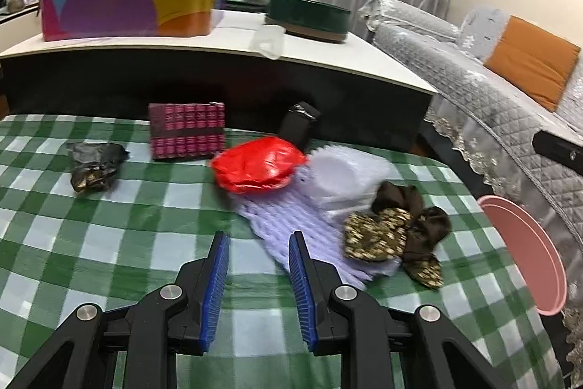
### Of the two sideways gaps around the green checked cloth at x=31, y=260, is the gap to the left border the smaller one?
Yes

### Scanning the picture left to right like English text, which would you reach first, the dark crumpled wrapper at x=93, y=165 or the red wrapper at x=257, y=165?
The dark crumpled wrapper

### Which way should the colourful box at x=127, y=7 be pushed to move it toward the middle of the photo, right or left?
Right

